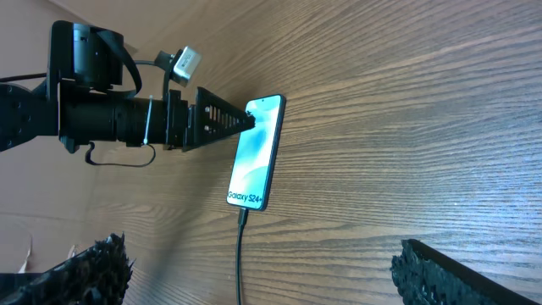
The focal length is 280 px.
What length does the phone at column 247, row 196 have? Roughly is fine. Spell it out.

sixteen centimetres

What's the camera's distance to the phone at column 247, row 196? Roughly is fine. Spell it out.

thirty-six centimetres

